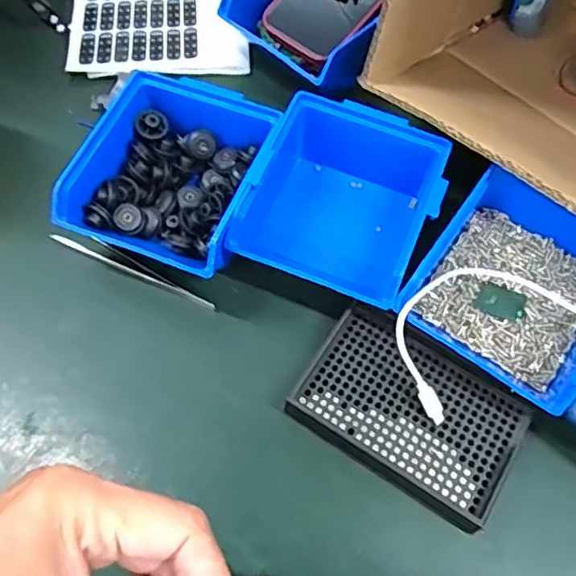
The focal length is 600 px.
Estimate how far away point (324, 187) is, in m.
0.387
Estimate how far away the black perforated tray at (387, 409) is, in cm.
38.2
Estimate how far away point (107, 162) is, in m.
0.400
